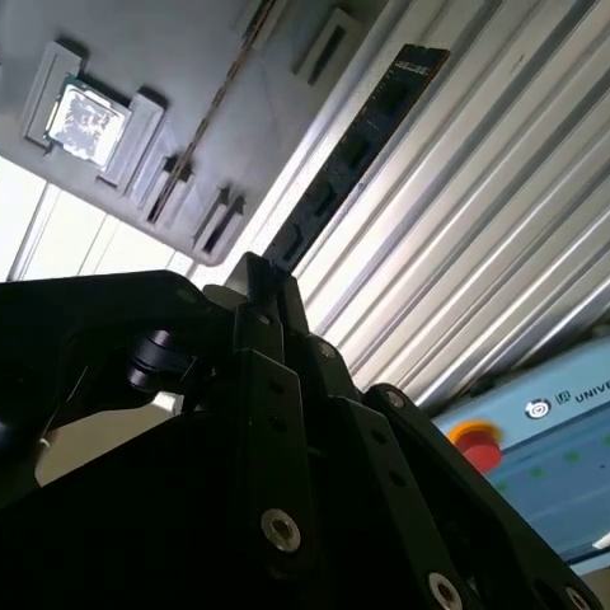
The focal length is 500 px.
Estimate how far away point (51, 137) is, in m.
0.272
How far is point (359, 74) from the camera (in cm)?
27.2
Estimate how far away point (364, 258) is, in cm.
32.5
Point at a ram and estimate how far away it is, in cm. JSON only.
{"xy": [347, 164], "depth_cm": 13.4}
